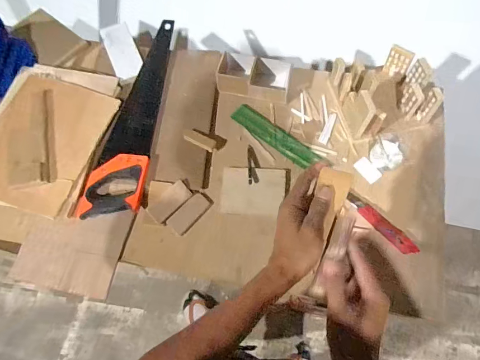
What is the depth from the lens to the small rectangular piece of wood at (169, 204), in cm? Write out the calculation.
Edges: (148, 194), (192, 194)
Physical size across the view ≈ 9.0 cm
Size in the image = 192 - 148 = 44 px
Focal length ≈ 350 px
Depth = focal length * physical size / size in the image = 350 * 9.0 / 44 = 71.6 cm
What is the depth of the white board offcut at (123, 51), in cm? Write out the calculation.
Edges: (112, 25), (133, 77)
Physical size across the view ≈ 13.8 cm
Size in the image = sqrt((133 - 112)^2 + (77 - 25)^2) = 56 px
Depth = focal length * physical size / size in the image = 350 * 13.8 / 56 = 86.2 cm
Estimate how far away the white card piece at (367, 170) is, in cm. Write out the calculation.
Edges: (357, 160), (377, 180)
Physical size across the view ≈ 6.0 cm
Size in the image = sqrt((377 - 357)^2 + (180 - 160)^2) = 28 px
Depth = focal length * physical size / size in the image = 350 * 6.0 / 28 = 75.0 cm
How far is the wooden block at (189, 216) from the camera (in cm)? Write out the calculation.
Edges: (207, 195), (172, 230)
Physical size across the view ≈ 10.0 cm
Size in the image = sqrt((207 - 172)^2 + (230 - 195)^2) = 49 px
Depth = focal length * physical size / size in the image = 350 * 10.0 / 49 = 71.4 cm
